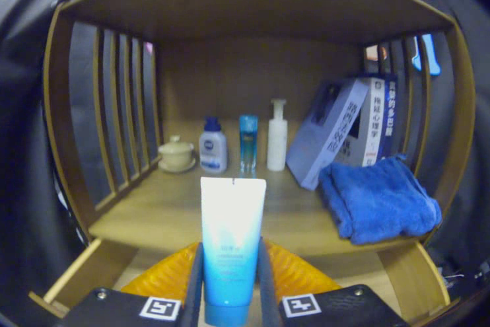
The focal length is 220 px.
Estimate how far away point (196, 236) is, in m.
0.27
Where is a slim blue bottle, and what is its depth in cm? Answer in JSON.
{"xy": [248, 143], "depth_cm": 46.7}
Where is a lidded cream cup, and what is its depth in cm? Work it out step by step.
Location: (177, 153)
Opposite edges: (158, 154), (195, 154)
Apparent span = 195 - 158 = 37 px
Physical span ≈ 8.3 cm
Distance from the camera = focal length * physical span / apparent span = 220 * 8.3 / 37 = 49.4 cm
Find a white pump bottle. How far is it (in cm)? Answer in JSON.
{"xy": [277, 135], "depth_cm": 46.6}
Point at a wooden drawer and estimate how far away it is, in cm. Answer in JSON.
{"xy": [84, 275], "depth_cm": 21.1}
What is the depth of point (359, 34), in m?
0.32
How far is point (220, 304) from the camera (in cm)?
10.9
